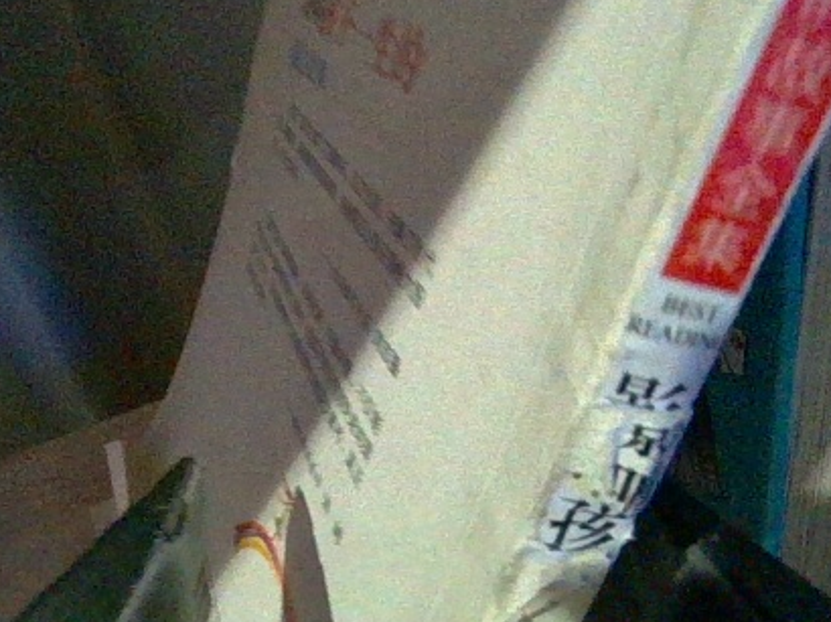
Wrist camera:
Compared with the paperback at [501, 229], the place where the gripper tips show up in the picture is lower.
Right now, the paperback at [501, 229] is 3.6 cm from the gripper tips.
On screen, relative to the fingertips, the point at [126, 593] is lower.
